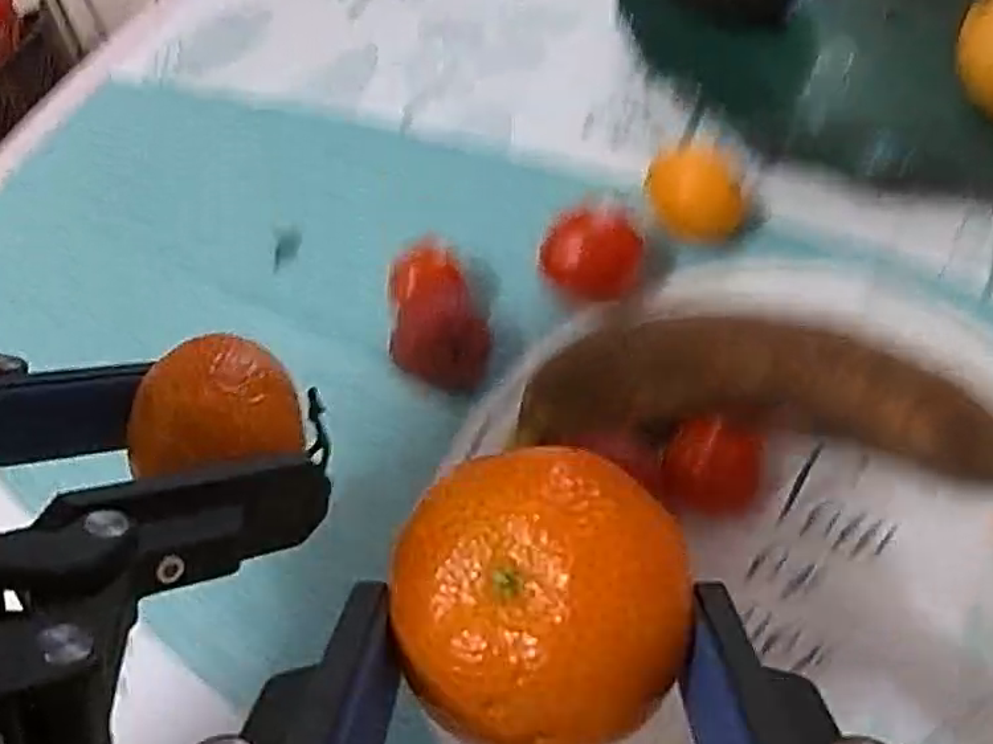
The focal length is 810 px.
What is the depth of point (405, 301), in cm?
26.3
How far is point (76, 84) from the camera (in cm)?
47.5
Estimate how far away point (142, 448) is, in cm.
14.3
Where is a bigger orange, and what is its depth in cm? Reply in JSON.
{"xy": [539, 597], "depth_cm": 10.4}
